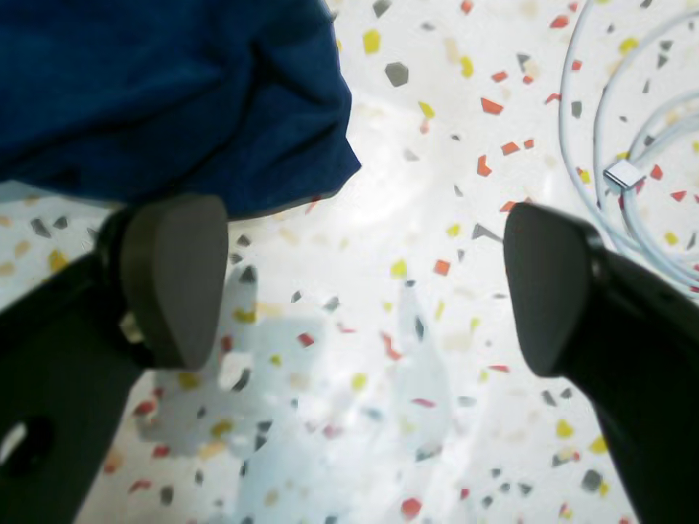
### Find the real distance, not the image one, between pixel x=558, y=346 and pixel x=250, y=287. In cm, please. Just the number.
18.3

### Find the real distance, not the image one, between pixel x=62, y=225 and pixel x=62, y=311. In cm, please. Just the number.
20.3

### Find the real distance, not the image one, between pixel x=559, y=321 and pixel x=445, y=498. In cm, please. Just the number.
21.2

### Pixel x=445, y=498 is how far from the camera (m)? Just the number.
0.238

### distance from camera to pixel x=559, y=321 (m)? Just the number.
0.073

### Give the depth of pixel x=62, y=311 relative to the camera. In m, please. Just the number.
0.060

